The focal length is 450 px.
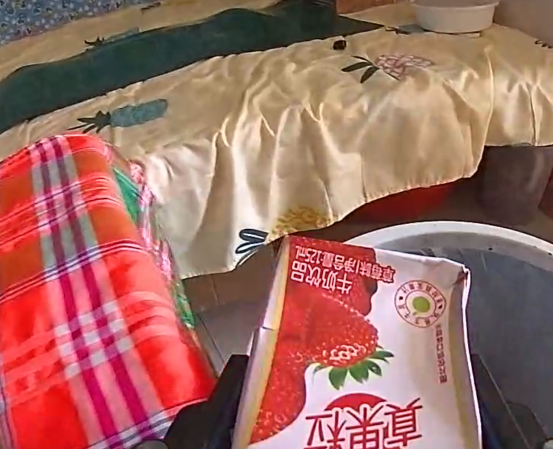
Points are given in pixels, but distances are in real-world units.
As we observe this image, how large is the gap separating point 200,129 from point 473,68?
51.0cm

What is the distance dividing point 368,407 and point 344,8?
4.107 feet

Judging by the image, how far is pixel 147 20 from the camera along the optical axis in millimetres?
1180

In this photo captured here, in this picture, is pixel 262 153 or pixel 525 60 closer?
pixel 262 153

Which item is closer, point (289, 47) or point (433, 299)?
point (433, 299)

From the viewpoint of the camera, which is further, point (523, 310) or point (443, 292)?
point (523, 310)

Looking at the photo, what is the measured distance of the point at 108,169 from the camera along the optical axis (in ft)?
1.286

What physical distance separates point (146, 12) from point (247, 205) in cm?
94.2

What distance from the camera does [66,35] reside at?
115.5cm

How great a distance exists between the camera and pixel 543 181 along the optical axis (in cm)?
95.3

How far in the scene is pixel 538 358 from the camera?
27.1cm

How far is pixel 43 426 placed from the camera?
189 millimetres

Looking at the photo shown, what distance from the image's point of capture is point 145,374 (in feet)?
0.700

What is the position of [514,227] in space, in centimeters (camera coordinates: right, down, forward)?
(61.8, 0.2, 104.6)

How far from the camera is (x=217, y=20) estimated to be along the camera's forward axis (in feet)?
3.692

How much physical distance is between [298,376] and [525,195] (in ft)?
3.518

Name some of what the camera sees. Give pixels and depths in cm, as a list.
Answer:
- table (22,263): 28.6 cm

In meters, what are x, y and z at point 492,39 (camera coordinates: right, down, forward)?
(0.481, -0.441, 0.883)
